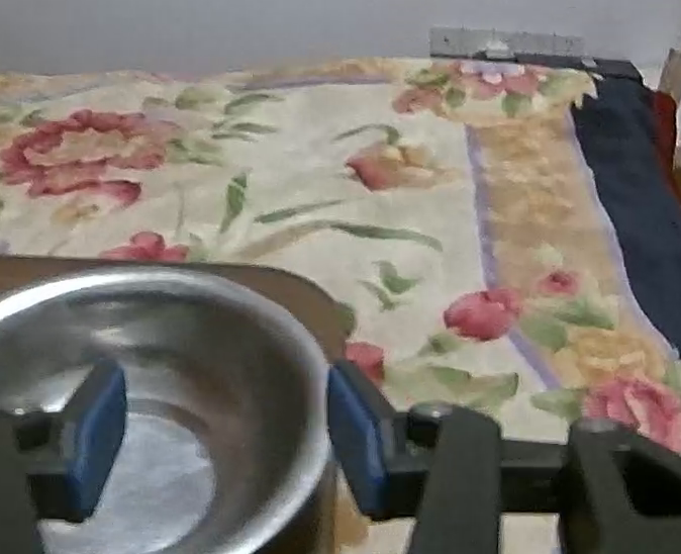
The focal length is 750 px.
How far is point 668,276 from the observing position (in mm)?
782

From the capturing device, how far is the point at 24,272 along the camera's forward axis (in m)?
0.311

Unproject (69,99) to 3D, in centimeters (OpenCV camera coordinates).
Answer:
(-45.2, -29.6, 117.3)

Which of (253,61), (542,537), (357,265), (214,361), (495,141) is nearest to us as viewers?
(214,361)

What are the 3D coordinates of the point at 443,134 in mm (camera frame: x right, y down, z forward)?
(146, -195, 1029)

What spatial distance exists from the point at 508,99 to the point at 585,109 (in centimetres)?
12.0

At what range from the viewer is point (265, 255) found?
0.808 metres

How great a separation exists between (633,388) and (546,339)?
0.100 metres

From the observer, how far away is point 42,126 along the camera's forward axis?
1.077 m

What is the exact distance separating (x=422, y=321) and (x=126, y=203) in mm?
400

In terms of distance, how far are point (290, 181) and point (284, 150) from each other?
3.54 inches

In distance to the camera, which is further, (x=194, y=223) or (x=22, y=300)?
(x=194, y=223)

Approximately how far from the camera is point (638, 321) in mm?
712

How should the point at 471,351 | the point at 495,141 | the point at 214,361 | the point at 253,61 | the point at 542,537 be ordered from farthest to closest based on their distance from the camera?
the point at 253,61 > the point at 495,141 > the point at 471,351 > the point at 542,537 > the point at 214,361

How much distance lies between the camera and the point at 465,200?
2.933 feet

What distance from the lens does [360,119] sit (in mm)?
1074

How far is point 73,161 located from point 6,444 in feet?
3.148

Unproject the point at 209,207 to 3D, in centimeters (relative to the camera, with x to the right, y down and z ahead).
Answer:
(-15.7, -8.3, 88.7)

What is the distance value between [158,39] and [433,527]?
2.046m

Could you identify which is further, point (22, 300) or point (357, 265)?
point (357, 265)

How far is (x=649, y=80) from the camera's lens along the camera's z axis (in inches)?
71.27

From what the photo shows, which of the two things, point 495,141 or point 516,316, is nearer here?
point 516,316

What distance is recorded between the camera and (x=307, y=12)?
6.161 ft
